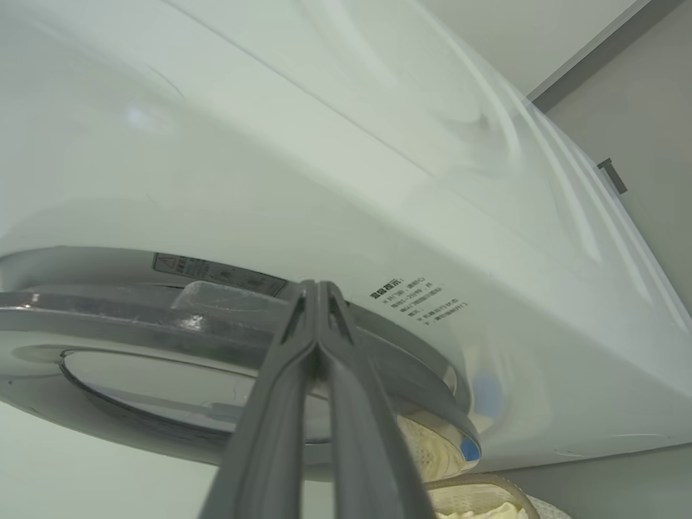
[request] What's the depth of the spot at (109, 200) in this frame? I need it in centimeters. Use a full sentence.
[reply] The distance from the camera to the spot at (109, 200) is 14.4 centimetres.
[request] How far off is the spot at (615, 106) from whoever took this picture? I need it in centimeters. Use a full sentence.
[reply] In camera coordinates, the spot at (615, 106) has a depth of 66.4 centimetres.
[request] Find the depth of the spot at (688, 93). I need it in centimeters. Use a full sentence.
[reply] The estimated depth of the spot at (688, 93) from the camera is 57.3 centimetres.
[request] Is the spot at (418, 226) more distant from the camera than 21 centimetres? Reply YES or NO.
[reply] NO
[request] Which is the closer of the two, the spot at (81, 263) or the spot at (107, 110)? Use a full sentence.
[reply] Out of the spot at (81, 263) and the spot at (107, 110), closest to the camera is the spot at (107, 110).
